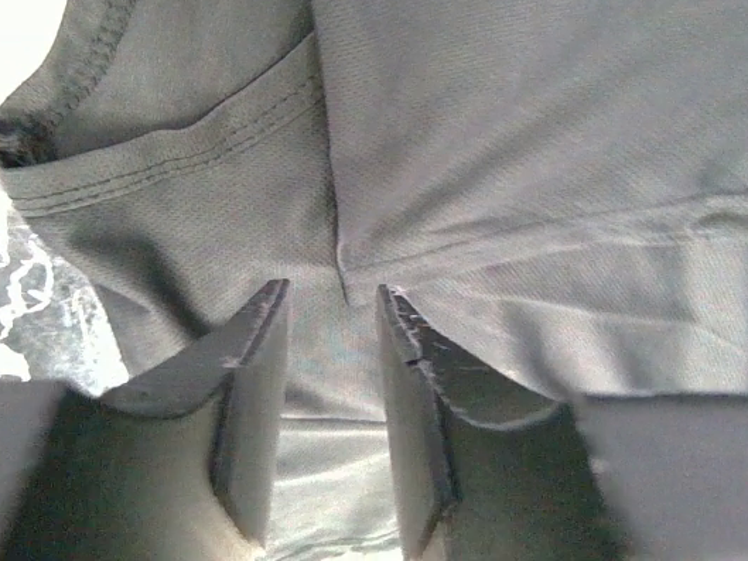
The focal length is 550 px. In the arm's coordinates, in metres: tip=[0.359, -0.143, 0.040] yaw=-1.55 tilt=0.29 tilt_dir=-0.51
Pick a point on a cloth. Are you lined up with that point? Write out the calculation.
Cloth: pixel (497, 101)
Spot straight below the gripper: (329, 280)
Offset right in the image ≈ 0.040 m
Offset up in the image ≈ 0.051 m
Image right, in the arm's axes = (cos(yaw), sin(yaw)) = (cos(-1.55), sin(-1.55)) = (0.021, -1.000)
Image up, in the arm's axes = (-sin(yaw), cos(yaw)) = (1.000, 0.021)
Move = offset right · image right + offset up · image up = 0.040 · (0.021, -1.000) + 0.051 · (1.000, 0.021) = (0.052, -0.039) m
New position = tip + move = (0.359, -0.143) + (0.052, -0.039) = (0.411, -0.182) m
Distance to move = √(0.052² + (-0.039)²) = 0.065 m
Lined up (within 0.02 m)? 0.065 ≥ 0.02, so no
